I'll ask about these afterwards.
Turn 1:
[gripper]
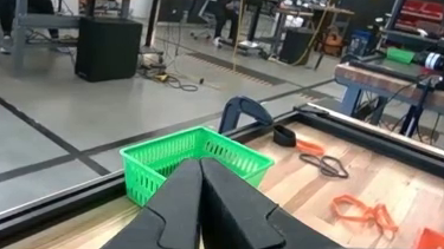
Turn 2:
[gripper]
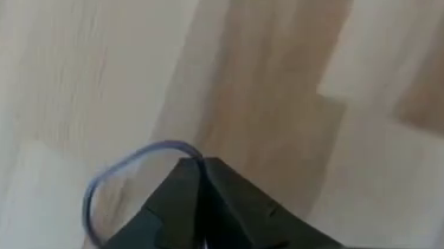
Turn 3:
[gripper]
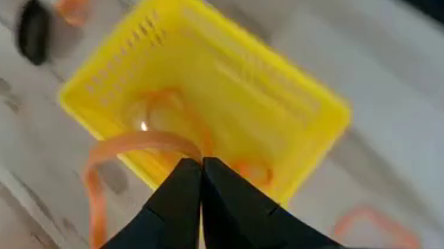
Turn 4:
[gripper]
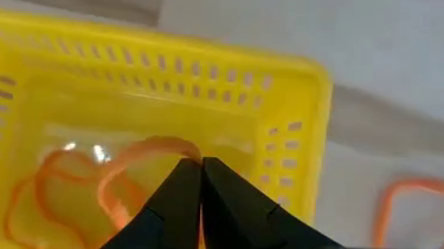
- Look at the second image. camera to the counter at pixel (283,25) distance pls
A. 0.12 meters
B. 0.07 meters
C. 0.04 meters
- A
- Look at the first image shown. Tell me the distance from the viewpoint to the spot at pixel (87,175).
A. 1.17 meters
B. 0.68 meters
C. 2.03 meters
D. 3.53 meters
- C
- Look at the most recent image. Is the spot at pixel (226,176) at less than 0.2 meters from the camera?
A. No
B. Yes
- B
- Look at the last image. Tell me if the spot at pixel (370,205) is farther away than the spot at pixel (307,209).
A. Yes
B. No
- A
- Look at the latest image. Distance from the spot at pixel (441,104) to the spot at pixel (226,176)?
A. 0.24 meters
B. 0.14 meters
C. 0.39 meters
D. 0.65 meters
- B
